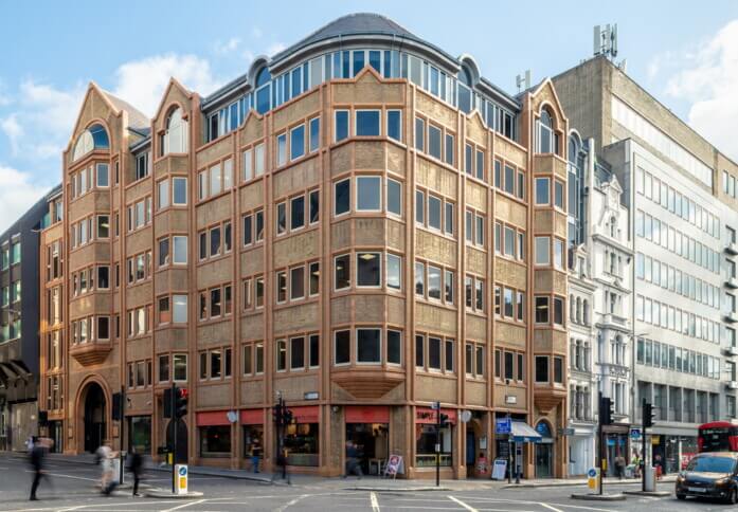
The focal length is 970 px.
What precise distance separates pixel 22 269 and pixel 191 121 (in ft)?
87.6

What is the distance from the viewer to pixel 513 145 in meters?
53.2

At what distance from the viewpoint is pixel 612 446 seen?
207ft

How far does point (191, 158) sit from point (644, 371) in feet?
116

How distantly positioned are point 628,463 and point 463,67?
99.5ft

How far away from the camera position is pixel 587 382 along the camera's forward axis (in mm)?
59844

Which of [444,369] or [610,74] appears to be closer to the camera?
[444,369]

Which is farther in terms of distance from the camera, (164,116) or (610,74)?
(610,74)

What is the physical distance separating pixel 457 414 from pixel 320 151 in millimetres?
14286

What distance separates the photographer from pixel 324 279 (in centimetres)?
4456

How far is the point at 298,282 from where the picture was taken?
46.7 m

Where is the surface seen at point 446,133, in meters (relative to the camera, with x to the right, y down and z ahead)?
(3.84, -6.08, 48.03)

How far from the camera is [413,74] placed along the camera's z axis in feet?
153

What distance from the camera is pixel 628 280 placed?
66.7 meters

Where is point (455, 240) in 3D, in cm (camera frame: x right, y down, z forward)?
(431, -76, 4800)

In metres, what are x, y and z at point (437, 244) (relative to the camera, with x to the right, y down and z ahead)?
(3.33, -0.54, 46.72)

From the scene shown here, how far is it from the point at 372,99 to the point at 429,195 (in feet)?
17.5

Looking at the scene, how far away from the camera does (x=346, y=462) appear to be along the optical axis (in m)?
43.0

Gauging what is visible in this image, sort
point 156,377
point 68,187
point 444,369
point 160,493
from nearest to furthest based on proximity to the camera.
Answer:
point 160,493 → point 444,369 → point 156,377 → point 68,187

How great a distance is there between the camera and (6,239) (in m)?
79.9

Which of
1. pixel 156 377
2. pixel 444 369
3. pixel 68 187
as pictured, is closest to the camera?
pixel 444 369

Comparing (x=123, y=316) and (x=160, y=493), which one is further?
(x=123, y=316)

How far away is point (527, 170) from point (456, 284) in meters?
10.2
